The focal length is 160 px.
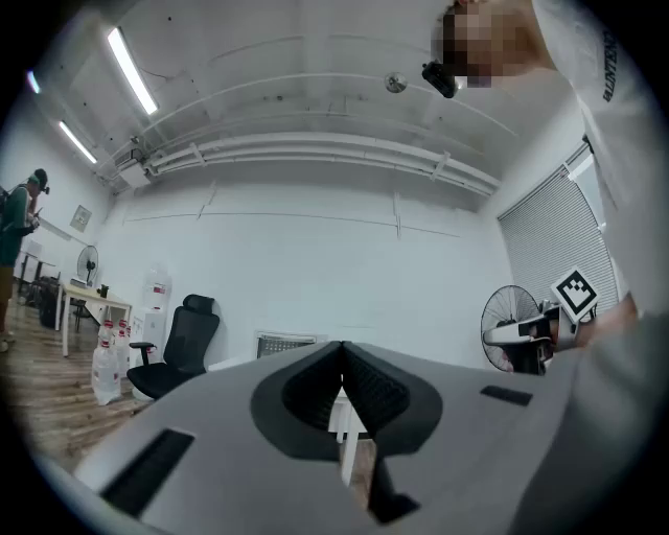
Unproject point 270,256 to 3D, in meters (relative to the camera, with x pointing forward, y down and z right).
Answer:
(1.480, -0.080, -0.660)

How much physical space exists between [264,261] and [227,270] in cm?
42.3

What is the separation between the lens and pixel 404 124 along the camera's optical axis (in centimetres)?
152.6

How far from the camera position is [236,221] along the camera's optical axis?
1605mm

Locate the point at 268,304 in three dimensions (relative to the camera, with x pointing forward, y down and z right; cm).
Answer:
(133.0, 36.2, -62.3)

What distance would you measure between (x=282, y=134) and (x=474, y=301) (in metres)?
2.700

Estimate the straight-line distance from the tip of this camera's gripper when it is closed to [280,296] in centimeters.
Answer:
137.5

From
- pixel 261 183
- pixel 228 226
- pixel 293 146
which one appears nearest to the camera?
pixel 293 146

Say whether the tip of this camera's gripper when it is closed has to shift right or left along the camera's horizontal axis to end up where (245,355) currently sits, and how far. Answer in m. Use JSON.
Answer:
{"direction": "left", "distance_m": 0.665}

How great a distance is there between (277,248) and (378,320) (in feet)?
3.886

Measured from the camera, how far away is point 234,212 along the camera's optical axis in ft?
5.395

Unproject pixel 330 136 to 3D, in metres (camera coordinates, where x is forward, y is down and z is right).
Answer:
(1.278, -1.247, -0.062)

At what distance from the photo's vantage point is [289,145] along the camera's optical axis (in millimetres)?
1404

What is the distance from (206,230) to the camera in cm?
155.6

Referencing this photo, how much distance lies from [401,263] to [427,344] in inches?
32.09

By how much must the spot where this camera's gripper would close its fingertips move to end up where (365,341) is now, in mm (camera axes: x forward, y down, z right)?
(1153, 607, 234)

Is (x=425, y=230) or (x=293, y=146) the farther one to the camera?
(x=425, y=230)

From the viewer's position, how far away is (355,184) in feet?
6.026

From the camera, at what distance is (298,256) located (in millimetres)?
1492

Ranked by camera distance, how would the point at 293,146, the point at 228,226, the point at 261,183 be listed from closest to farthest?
the point at 293,146
the point at 228,226
the point at 261,183

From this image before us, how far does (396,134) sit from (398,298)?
214.3 cm

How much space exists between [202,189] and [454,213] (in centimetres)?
359.3

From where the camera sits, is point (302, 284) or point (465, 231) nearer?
point (302, 284)

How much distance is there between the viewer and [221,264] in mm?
1429

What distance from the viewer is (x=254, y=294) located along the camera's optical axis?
135.5 centimetres

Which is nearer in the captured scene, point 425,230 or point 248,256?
point 248,256

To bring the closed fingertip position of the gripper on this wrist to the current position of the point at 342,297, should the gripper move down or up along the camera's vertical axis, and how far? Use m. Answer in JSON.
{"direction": "down", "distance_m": 0.239}
